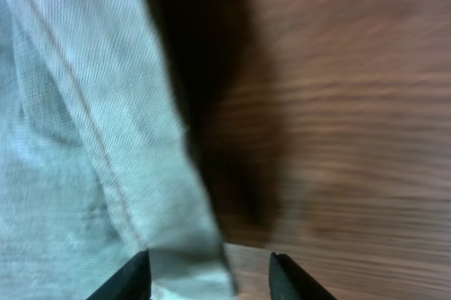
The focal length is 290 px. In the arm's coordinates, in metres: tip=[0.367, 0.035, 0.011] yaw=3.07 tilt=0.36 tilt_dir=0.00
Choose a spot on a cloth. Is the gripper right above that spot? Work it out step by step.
Cloth: pixel (67, 184)
Going straight down, the gripper lands at: (222, 254)
Error right in the picture ≈ -0.075 m
Error up in the picture ≈ 0.008 m
Picture right, in the arm's axes = (cos(yaw), sin(yaw)) = (cos(3.07), sin(3.07)) = (-0.997, 0.072)
Picture up, in the arm's axes = (-sin(yaw), cos(yaw)) = (-0.072, -0.997)
Move = error right × picture right + error up × picture up = -0.075 × (-0.997, 0.072) + 0.008 × (-0.072, -0.997) = (0.074, -0.013) m
Target = tip + move = (0.367, 0.035) + (0.074, -0.013) = (0.441, 0.022) m
Length of the move = √(0.074² + (-0.013)²) = 0.075 m
Lined up (within 0.02 m)? 0.075 ≥ 0.02, so no
